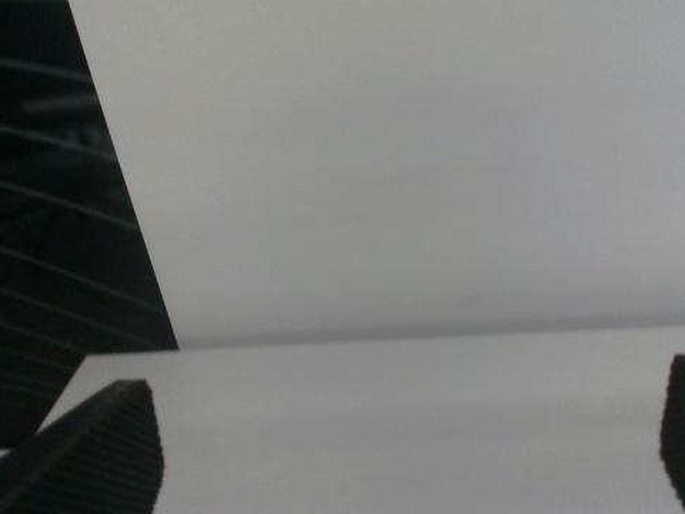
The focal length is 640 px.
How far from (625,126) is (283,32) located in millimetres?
331

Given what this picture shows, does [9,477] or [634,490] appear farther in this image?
[634,490]

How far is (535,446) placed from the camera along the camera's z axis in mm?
535

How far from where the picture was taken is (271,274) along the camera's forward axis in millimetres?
712

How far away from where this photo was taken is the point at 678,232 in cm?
65.2

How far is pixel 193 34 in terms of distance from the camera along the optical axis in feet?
1.934

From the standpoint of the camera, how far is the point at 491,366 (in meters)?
0.629

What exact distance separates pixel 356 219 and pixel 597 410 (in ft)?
0.974

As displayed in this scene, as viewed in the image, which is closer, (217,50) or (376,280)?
(217,50)

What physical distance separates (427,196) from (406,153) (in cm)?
5.1

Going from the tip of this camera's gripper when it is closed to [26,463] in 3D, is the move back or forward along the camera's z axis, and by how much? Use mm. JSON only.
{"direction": "back", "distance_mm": 28}

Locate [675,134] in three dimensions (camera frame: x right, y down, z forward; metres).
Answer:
(0.319, -0.117, 0.601)

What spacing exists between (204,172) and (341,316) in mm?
218

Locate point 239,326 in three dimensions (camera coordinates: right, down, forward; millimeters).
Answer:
(-118, 79, 750)

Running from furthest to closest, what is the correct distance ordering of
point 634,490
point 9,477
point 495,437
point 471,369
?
point 471,369, point 495,437, point 634,490, point 9,477

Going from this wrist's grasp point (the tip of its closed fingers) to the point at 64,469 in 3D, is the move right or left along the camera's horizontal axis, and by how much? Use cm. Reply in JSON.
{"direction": "left", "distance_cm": 5.1}

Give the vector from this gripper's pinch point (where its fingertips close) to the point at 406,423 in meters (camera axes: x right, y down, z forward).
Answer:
(0.045, 0.121, 0.460)

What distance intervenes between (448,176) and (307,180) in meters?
0.142

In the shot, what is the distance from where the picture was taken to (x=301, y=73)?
1.962 feet

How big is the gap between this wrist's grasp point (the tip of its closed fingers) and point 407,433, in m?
0.469

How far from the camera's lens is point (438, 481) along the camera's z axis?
518mm

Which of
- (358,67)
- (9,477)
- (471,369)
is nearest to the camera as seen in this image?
(9,477)

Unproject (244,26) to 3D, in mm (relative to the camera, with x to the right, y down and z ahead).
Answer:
(-86, -204, 581)

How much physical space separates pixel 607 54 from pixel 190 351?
51.5 centimetres

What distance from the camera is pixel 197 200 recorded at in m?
0.673

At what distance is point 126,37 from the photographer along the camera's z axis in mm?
595
